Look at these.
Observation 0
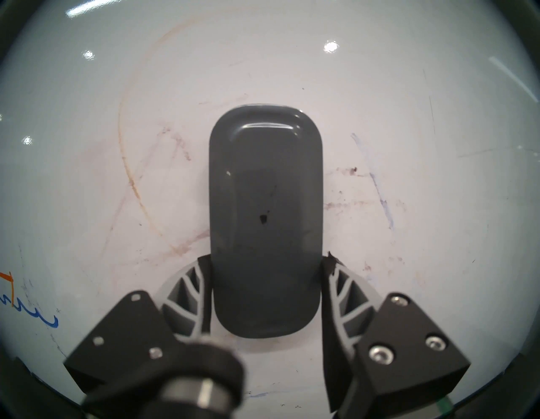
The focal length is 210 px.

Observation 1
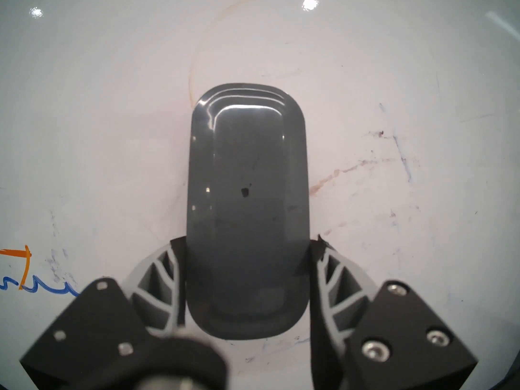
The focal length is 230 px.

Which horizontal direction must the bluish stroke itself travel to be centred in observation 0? Left
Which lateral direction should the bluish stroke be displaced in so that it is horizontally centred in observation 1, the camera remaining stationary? Right
